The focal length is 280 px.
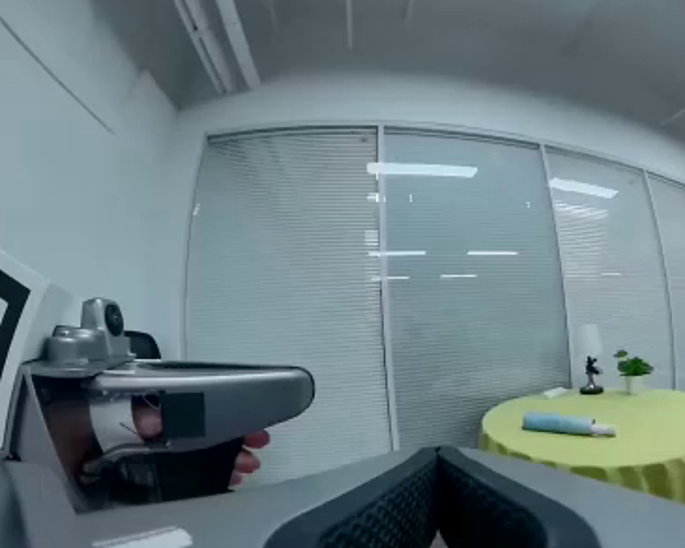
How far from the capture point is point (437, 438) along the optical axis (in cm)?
126.9

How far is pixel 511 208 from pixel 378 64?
1.394 m

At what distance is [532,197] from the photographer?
4.848 ft

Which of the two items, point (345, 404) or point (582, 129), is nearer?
point (345, 404)

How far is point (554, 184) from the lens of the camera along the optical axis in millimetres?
1480

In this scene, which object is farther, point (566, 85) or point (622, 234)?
point (566, 85)

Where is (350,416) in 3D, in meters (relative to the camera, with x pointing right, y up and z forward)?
(0.013, -0.716, 1.358)

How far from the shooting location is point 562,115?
5.267 ft

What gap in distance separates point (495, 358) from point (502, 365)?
0.064 m

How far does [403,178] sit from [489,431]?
1.377 metres

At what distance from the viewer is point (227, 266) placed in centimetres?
159.7

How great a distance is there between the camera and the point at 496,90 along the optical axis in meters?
1.693

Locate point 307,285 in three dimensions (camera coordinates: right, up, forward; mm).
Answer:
(-179, -57, 1519)

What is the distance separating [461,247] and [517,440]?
3.406 feet

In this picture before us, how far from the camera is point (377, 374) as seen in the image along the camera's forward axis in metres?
1.383

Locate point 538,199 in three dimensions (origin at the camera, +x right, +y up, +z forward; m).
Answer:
(1.187, 0.512, 1.470)

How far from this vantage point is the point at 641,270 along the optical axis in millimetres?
1272

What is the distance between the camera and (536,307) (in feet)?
4.385

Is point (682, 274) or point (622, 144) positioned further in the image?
point (622, 144)

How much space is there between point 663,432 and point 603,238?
1.466 m

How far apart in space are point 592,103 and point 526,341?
7.161 ft
